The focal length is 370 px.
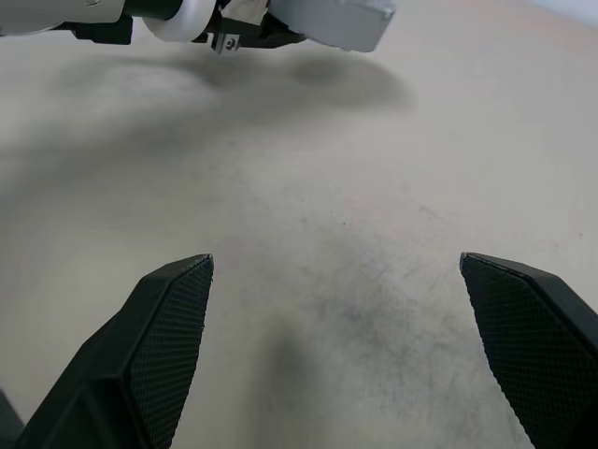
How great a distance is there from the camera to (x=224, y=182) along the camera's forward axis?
189mm

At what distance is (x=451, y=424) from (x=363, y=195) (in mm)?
109

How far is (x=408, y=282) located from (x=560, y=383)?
0.320 ft

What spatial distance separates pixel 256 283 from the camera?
6.01 inches

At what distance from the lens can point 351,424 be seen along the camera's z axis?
0.404ft

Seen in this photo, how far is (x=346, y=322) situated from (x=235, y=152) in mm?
111

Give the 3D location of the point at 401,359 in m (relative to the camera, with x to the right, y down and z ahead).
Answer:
(0.040, 0.051, 0.140)

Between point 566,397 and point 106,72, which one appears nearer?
point 566,397

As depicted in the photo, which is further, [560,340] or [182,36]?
[182,36]

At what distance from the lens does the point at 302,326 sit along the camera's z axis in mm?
143

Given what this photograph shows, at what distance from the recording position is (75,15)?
163 mm

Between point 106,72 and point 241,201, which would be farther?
point 106,72

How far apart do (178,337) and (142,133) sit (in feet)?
0.53

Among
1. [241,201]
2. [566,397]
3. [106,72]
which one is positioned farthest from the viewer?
[106,72]

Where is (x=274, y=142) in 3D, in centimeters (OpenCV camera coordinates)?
(-1.2, -4.8, 21.4)

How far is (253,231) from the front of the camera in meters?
0.17

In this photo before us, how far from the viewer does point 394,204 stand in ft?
0.63

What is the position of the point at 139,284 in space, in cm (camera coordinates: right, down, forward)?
(-3.3, 1.3, 7.7)

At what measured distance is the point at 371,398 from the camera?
130 mm

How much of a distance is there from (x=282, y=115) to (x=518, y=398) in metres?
0.19

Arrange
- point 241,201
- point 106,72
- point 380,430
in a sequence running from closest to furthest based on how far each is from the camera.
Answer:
point 380,430, point 241,201, point 106,72

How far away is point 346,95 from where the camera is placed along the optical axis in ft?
0.83

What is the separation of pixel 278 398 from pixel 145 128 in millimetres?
161
